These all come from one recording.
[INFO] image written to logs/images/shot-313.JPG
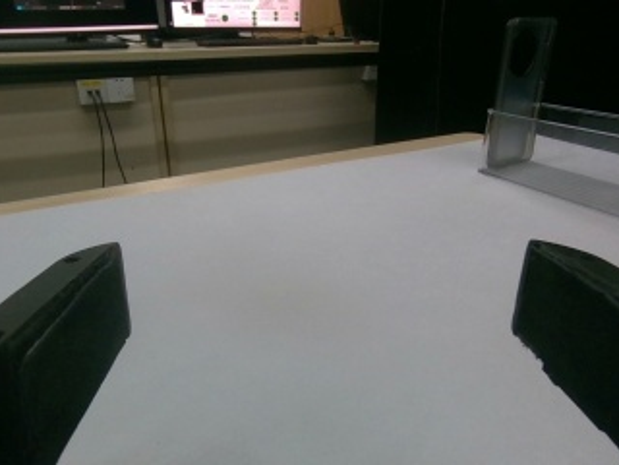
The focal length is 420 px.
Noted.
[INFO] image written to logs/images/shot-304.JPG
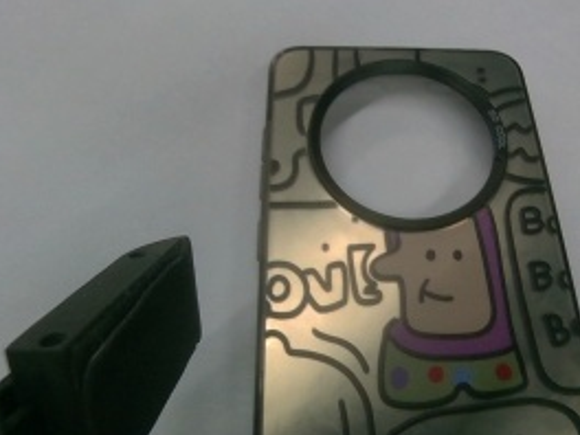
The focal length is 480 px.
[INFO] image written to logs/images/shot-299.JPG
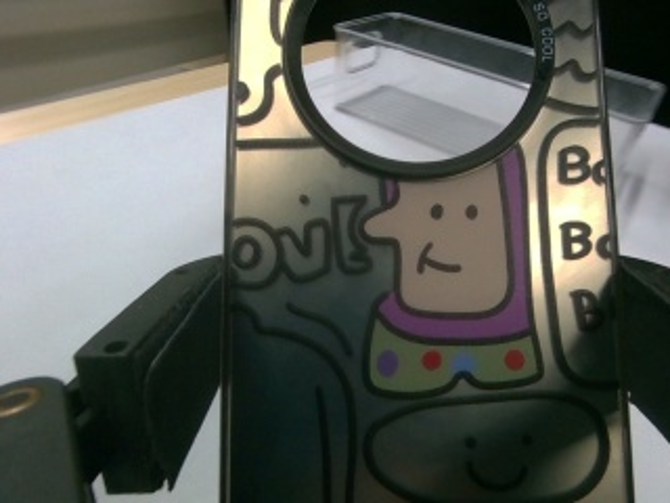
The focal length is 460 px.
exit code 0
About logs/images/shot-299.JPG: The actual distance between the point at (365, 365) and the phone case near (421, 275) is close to 1.8 cm.
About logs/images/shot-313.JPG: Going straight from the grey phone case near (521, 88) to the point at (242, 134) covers 126.9 cm.
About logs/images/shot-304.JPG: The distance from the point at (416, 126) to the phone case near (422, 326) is 6.8 cm.
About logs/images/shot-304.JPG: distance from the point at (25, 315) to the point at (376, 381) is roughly 9.3 cm
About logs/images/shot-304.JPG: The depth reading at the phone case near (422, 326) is 11.0 cm.
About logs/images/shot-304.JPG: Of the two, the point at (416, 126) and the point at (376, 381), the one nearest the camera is the point at (376, 381).
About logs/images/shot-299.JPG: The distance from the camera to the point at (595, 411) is 7.5 cm.
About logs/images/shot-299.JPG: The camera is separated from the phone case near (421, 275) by 7.9 cm.
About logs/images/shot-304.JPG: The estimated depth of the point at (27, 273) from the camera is 13.9 cm.
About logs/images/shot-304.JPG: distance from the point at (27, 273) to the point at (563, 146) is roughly 16.2 cm
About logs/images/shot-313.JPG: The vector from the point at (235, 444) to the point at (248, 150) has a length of 157.1 cm.
